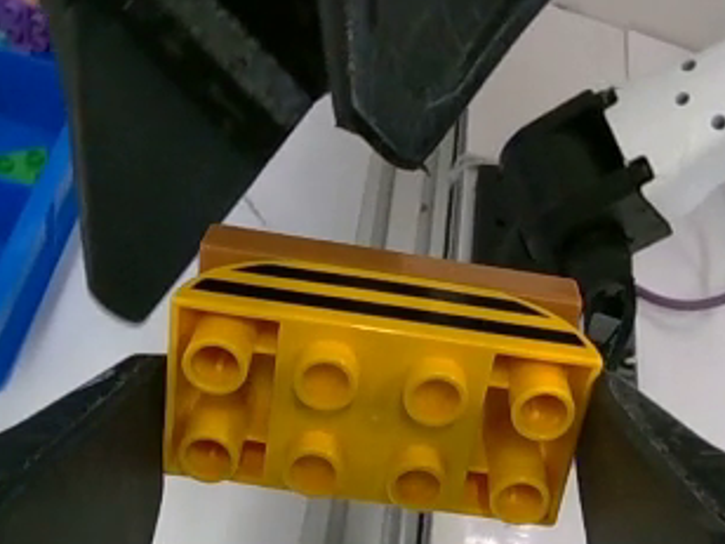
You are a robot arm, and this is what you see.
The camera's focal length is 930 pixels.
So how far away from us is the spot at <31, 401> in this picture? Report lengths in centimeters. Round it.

Around 46 centimeters.

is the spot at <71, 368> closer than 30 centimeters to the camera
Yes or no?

no

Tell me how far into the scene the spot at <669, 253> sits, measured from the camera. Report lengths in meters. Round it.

0.64 meters.

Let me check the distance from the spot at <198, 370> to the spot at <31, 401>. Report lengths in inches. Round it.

Approximately 14 inches.

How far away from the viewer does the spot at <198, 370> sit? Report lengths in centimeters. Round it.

14 centimeters.

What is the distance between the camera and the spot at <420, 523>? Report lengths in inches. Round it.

19 inches.

